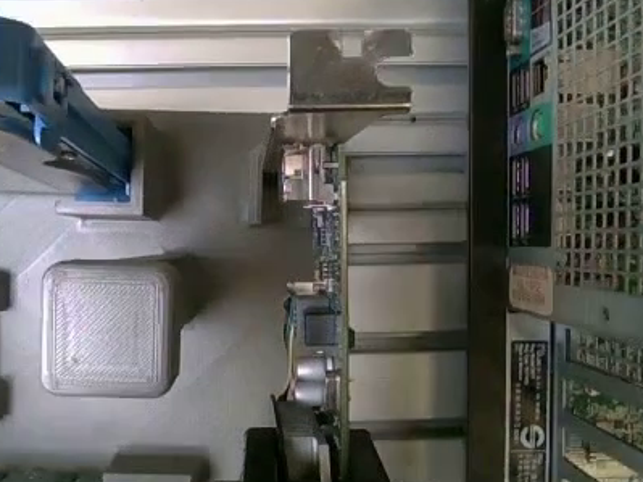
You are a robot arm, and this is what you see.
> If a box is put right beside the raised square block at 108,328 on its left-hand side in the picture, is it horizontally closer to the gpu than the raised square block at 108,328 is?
no
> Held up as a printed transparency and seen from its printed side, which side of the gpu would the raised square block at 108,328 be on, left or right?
left
